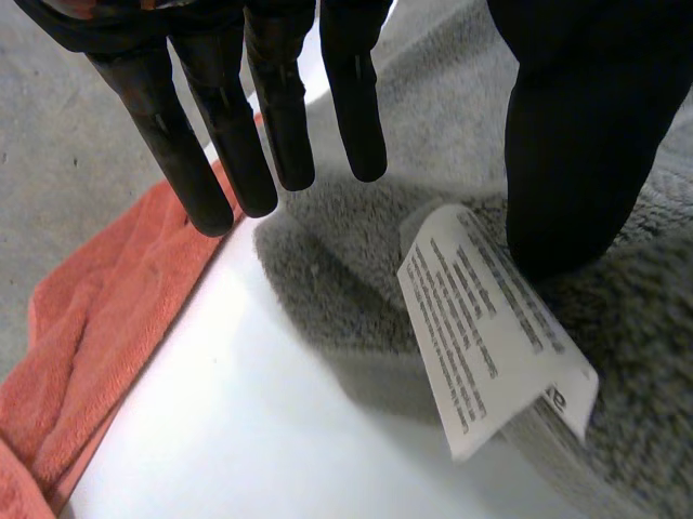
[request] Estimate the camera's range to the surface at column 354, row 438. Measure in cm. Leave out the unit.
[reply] 15.2
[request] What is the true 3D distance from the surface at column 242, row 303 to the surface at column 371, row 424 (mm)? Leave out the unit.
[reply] 125
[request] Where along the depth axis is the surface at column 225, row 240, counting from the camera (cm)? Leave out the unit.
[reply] 31.1
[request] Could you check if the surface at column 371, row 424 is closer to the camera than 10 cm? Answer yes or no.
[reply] No.
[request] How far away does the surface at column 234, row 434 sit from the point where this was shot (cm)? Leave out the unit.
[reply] 19.0
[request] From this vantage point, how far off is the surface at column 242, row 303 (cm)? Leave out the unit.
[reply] 24.8
